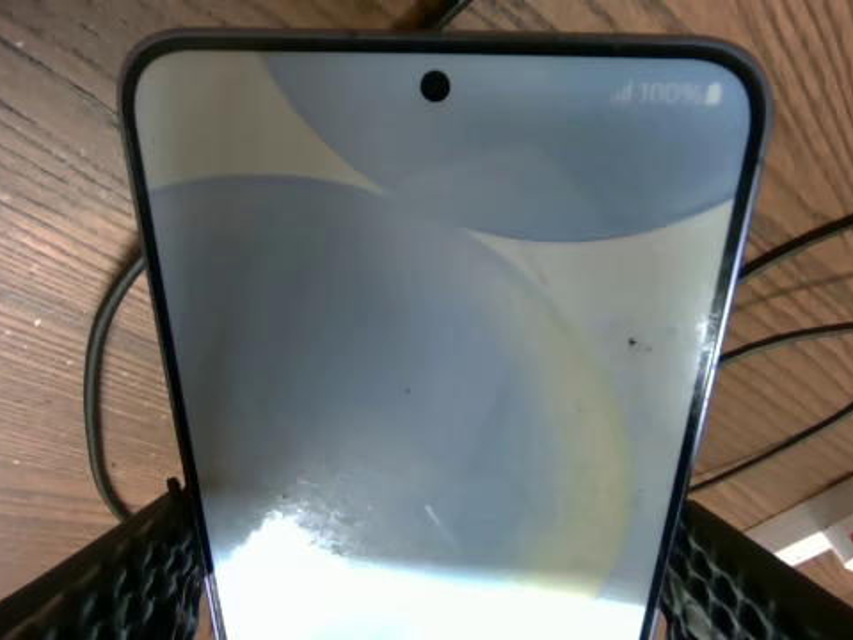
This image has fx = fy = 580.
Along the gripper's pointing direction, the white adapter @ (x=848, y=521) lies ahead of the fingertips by 23.2 centimeters.
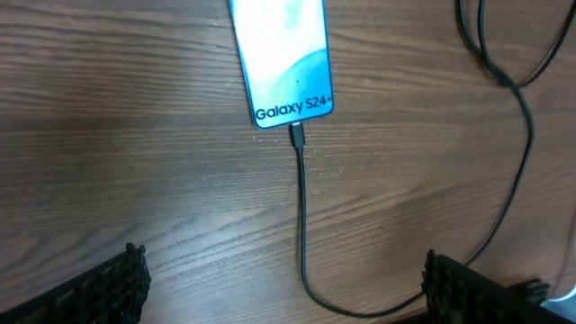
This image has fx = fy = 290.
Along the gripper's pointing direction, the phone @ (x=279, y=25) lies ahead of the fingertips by 18.3 centimeters.
